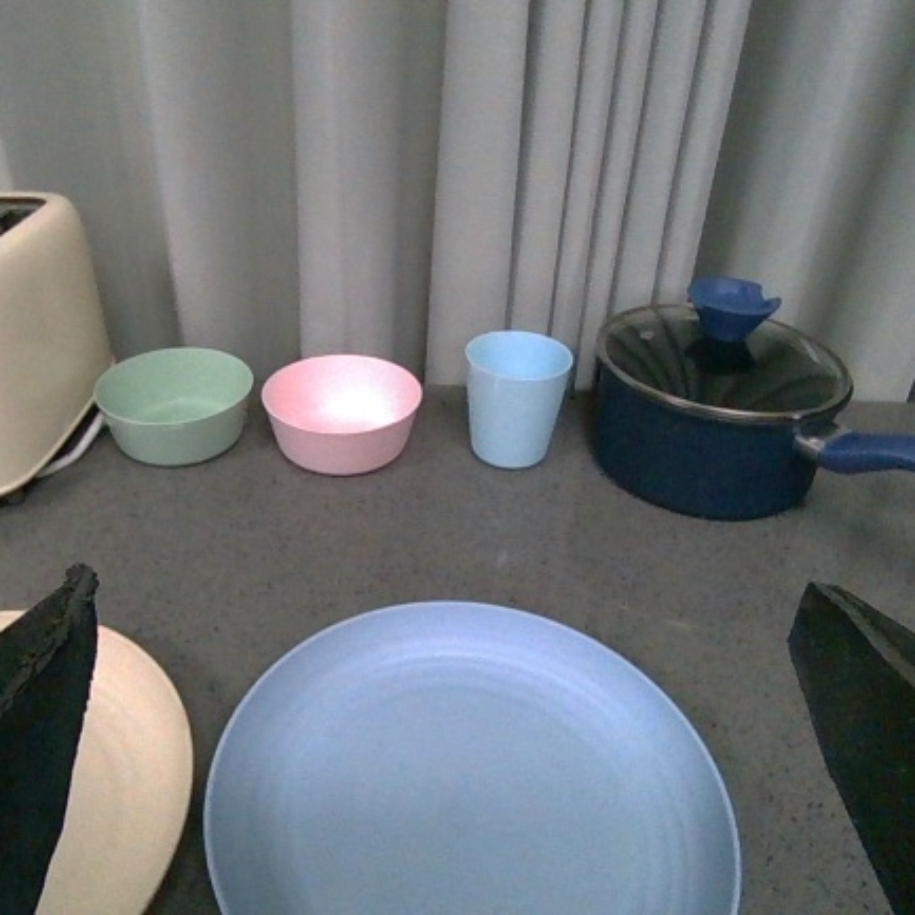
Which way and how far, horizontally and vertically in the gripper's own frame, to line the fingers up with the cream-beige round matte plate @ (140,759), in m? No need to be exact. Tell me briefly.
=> You'd move 0.11 m left and 0.26 m down.
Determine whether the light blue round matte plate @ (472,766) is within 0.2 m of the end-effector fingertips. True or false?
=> false
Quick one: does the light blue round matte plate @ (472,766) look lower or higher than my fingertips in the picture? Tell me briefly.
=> In the picture, the light blue round matte plate @ (472,766) appears lower than the fingertips.
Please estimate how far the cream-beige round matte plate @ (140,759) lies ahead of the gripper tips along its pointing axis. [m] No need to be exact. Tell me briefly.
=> Around 0.18 m forward.
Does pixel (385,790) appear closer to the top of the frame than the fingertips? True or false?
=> False.
